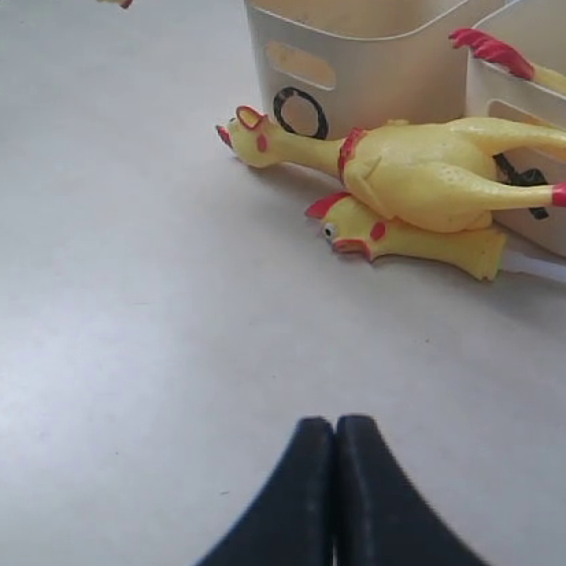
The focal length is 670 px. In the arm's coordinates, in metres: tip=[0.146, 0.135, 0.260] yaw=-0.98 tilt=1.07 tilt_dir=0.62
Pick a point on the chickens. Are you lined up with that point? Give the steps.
Chickens: pixel (447, 169)
Where the gripper would land if lowered straight down: below the picture
Offset right in the picture ≈ 0.075 m
Offset up in the picture ≈ 0.323 m
Picture right, in the arm's axes = (cos(yaw), sin(yaw)) = (cos(-0.98), sin(-0.98)) = (0.557, -0.830)
Picture up, in the arm's axes = (-sin(yaw), cos(yaw)) = (0.830, 0.557)
Move = offset right * picture right + offset up * picture up = 0.075 * (0.557, -0.830) + 0.323 * (0.830, 0.557) = (0.310, 0.118) m
Goal = tip + move = (0.146, 0.135) + (0.310, 0.118) = (0.456, 0.253) m
Distance to move = sqrt(0.310^2 + 0.118^2) = 0.332 m
Lined up (within 0.02 m)? 0.332 >= 0.02, so no
